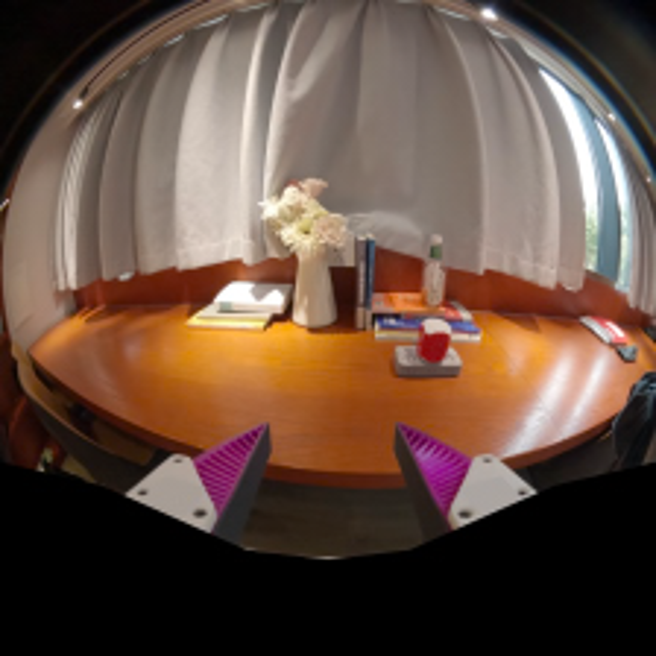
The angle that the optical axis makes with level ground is 26°.
